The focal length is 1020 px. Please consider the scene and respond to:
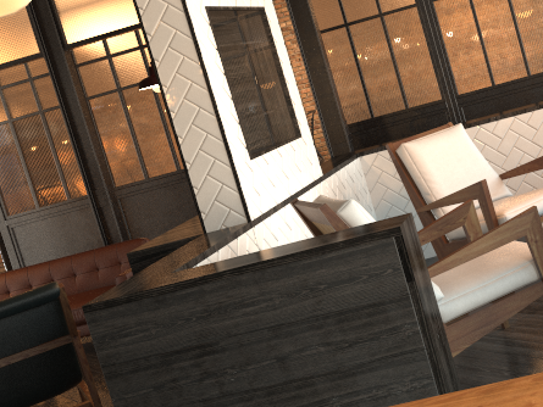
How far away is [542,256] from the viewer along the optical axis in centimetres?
402

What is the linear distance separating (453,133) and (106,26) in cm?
328

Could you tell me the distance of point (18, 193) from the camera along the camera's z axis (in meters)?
9.79

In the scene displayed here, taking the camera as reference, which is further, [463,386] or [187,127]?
[187,127]

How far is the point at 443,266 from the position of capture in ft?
13.0

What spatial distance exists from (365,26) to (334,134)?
1.33 m

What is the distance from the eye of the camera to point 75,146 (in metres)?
8.34

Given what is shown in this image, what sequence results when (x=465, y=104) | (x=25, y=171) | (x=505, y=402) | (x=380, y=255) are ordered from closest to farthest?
(x=505, y=402)
(x=380, y=255)
(x=465, y=104)
(x=25, y=171)

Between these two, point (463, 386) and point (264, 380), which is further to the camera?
point (463, 386)

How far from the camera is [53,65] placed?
27.2ft

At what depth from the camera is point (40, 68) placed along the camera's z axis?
950cm

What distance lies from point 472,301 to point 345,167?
262 cm

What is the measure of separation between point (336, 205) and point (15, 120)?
621 cm

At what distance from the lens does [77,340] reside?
5.13 meters

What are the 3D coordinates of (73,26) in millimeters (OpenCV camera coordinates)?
(-1485, -1377, 8183)

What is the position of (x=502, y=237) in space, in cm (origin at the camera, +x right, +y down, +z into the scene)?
(93, 14, 399)

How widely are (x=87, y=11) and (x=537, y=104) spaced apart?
11.8 feet

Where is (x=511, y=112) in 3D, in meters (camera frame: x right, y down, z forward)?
(1.59, -0.60, 6.55)

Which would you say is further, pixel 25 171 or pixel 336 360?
pixel 25 171

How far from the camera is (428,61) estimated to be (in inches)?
333

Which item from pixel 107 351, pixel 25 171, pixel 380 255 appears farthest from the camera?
pixel 25 171

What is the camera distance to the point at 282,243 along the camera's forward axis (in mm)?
5113

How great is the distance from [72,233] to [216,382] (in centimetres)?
625
